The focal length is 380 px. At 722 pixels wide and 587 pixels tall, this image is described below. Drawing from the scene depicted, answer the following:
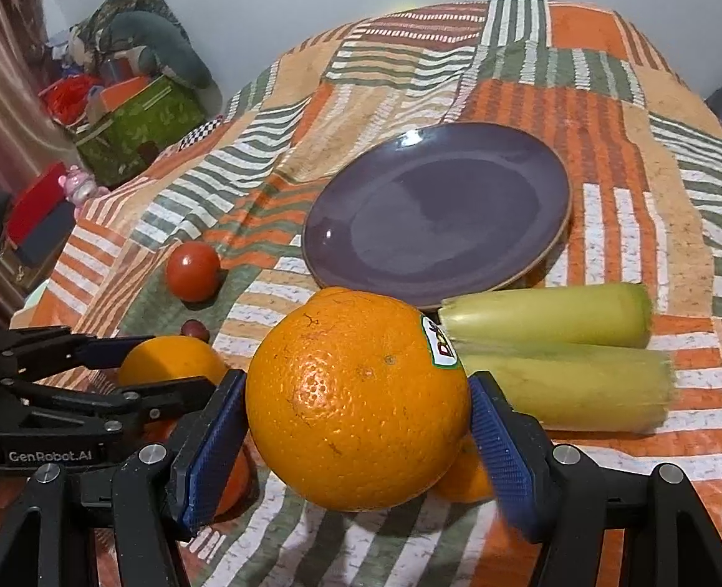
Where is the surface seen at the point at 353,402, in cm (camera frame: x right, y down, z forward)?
(-0.2, 2.5, 8.7)

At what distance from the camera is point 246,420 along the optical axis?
0.345 feet

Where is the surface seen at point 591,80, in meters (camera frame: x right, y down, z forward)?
(0.256, -0.233, 0.322)

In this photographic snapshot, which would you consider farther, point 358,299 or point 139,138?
point 139,138

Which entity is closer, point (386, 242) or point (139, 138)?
point (386, 242)

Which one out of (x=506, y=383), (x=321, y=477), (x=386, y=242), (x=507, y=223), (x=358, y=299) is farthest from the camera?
(x=386, y=242)

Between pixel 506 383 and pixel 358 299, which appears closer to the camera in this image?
pixel 358 299

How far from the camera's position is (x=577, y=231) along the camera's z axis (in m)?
0.209

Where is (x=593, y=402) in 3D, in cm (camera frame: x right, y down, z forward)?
(9.2, 4.3, 12.9)

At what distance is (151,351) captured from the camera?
7.36 inches

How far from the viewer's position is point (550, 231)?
0.660 feet

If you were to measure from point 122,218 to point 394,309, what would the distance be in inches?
15.35

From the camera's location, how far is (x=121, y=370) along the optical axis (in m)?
0.184

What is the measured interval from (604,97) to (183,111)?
5.257 feet

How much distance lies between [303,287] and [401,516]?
16.1cm

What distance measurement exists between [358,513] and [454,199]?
0.216 metres

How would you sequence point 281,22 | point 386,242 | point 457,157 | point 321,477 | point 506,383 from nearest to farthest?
point 321,477
point 506,383
point 386,242
point 457,157
point 281,22

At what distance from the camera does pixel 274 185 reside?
35.5 centimetres

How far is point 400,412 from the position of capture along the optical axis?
0.291ft

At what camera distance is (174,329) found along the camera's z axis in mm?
273

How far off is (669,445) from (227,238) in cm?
35.5

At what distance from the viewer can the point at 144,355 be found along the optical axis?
0.185 metres

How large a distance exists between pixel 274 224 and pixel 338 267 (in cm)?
9.2
